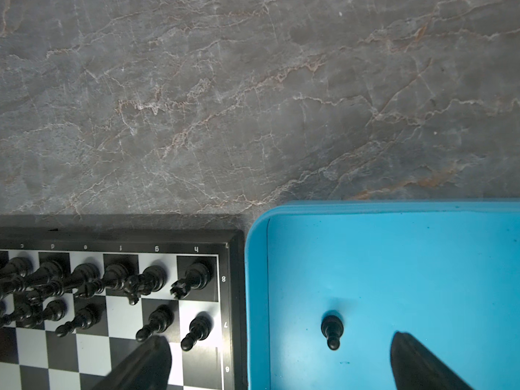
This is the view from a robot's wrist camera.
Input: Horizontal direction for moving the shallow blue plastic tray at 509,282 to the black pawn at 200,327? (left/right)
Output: left
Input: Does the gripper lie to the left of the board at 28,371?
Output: no
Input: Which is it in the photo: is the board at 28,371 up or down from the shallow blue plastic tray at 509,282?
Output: down
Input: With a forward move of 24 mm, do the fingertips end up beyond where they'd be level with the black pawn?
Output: no
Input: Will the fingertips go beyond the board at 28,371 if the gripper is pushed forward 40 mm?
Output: no
